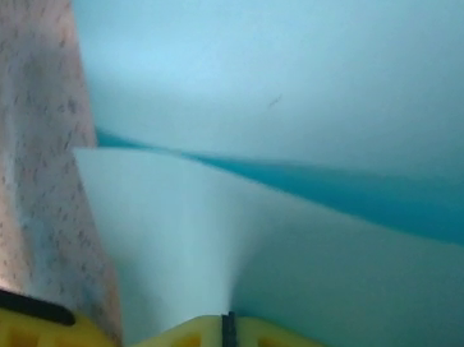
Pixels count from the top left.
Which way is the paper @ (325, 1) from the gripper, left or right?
right

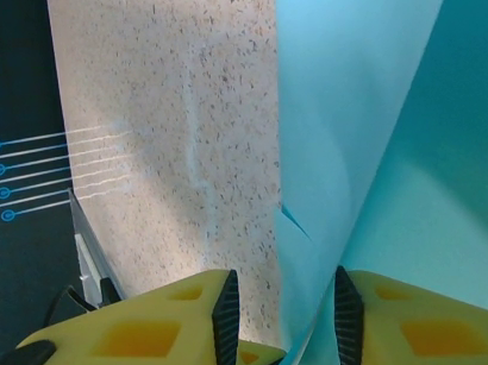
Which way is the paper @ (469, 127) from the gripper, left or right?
right

